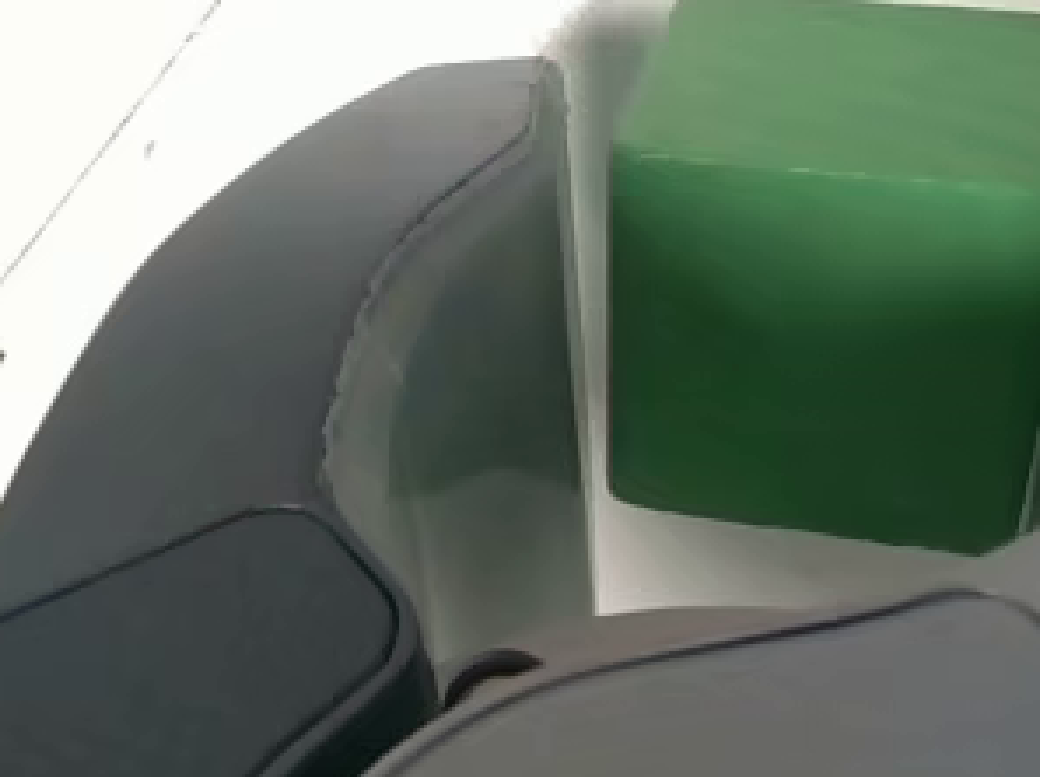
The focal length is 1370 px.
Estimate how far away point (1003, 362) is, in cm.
11.2
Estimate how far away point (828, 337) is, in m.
0.116
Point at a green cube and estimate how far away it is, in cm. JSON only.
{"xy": [849, 271], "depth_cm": 11.2}
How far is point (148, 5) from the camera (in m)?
0.169
